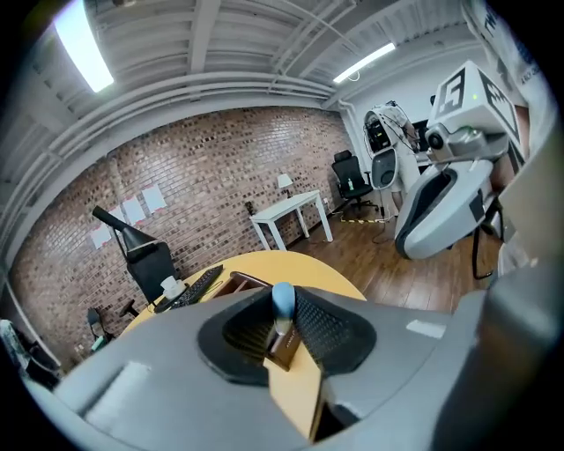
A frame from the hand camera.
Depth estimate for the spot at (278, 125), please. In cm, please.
202.6 cm from the camera.
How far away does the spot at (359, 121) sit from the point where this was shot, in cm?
Roughly 284.2 cm.
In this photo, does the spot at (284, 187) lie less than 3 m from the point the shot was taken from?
yes
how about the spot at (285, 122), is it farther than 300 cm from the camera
no
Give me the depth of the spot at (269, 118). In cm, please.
Somewhere near 193.6 cm.
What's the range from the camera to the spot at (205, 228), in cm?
It's about 154.9 cm away.
